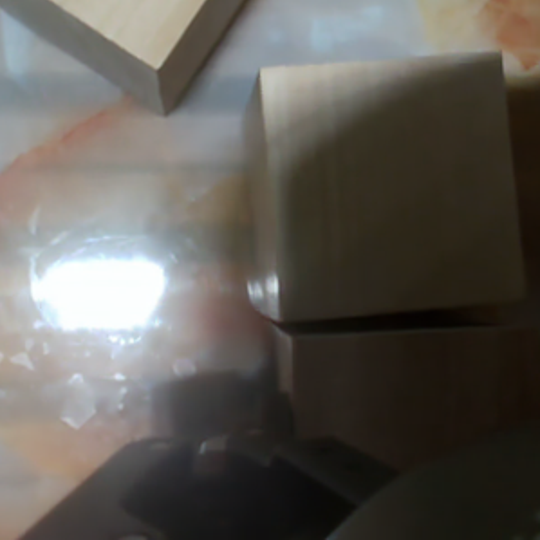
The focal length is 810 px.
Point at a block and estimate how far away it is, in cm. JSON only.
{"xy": [374, 134], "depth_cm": 19.3}
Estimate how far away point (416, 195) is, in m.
0.192
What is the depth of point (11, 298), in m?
0.239
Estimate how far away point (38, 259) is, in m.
0.240
